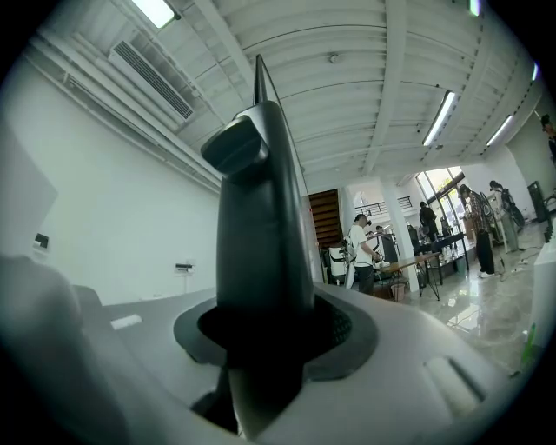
camera to point (321, 201) distance pls
(1) 7.42 metres (2) 3.51 metres (3) 0.78 metres (4) 1.66 metres
2
In three-dimensional space, how far apart are point (214, 126) and point (308, 174)?
(1) 3.72 metres (2) 6.72 metres (3) 2.06 metres (4) 1.14 metres
3
Who's closer to the camera, point (166, 238) or point (327, 172)?
(1) point (166, 238) (2) point (327, 172)
1
